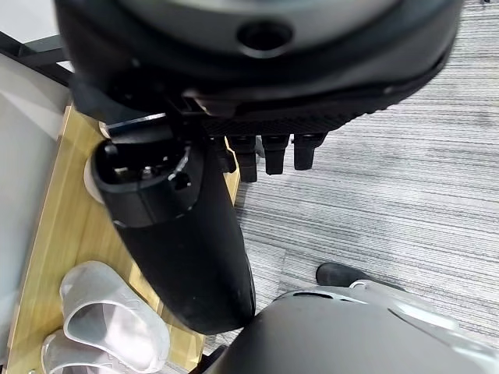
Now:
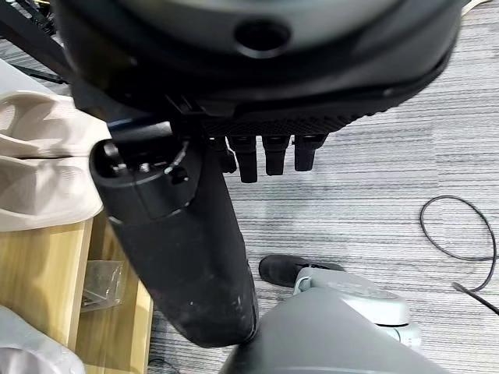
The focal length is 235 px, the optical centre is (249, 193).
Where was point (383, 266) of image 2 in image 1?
[455, 303]
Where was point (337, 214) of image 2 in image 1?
[413, 238]
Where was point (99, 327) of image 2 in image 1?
hidden
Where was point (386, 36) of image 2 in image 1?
on the gripper
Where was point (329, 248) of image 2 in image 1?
[396, 272]
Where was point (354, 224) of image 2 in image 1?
[431, 252]
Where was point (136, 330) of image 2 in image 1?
hidden
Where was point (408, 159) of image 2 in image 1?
out of view
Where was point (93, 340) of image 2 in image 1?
hidden
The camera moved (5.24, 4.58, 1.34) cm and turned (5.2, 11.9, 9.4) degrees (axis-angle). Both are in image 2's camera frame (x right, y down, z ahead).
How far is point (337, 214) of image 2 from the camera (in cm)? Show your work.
Match in image 1: (413, 238)
Lens distortion: small
Without the rotation = (413, 238) rotated by (-5.2, -11.9, -9.4) degrees = (357, 233)
Parallax in x = 357 - 337 = 20 px
Pixels from centre = 357 - 249 = 108 px
Depth = (focal length * move right - pixels from centre * move ahead) / parallax = (235 * 5.24 - 108 * 1.34) / 20 = (1231.4 - 144.72) / 20 = 1086.68 / 20 = 54.3 cm
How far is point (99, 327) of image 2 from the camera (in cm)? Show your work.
Match in image 1: hidden, so can't triangulate
Depth by eye ≈ 46.6 cm
